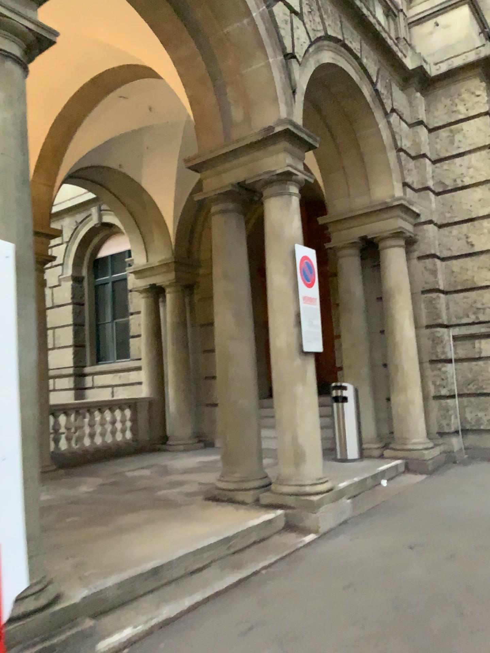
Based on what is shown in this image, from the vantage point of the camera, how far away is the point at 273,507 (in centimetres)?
484

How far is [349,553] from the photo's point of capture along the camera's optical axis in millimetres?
4055

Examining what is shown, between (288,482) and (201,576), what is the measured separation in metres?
1.44

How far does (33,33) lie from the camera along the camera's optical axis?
294 cm

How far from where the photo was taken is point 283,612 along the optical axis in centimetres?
318

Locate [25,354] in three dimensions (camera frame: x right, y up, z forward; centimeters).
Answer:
(-110, -18, 274)

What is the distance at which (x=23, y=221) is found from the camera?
2797 mm

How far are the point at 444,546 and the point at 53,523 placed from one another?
306cm

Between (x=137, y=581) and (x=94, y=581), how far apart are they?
30 cm

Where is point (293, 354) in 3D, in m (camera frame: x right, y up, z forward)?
(0.45, -0.32, 4.96)

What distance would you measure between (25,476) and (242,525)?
2.10m

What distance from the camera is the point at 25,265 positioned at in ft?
9.14

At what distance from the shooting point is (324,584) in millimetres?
3541

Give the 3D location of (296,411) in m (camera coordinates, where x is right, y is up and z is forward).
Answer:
(0.47, -0.83, 4.94)

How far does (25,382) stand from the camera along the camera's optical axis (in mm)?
2723

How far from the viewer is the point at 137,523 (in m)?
4.38
